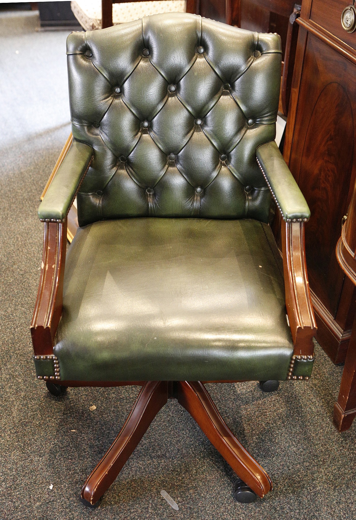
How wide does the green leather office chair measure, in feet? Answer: Roughly 2 feet.
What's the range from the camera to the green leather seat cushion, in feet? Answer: About 5 feet.
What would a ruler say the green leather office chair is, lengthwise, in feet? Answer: close to 4 feet
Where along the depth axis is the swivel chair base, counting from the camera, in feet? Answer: The swivel chair base sits about 6 feet away.
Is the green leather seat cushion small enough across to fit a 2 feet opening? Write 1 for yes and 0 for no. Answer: 1
